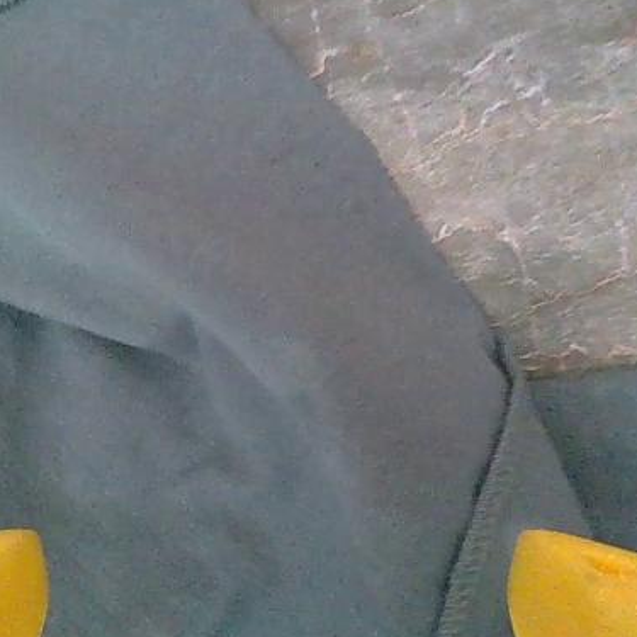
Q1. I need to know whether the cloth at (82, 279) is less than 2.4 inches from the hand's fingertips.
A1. No.

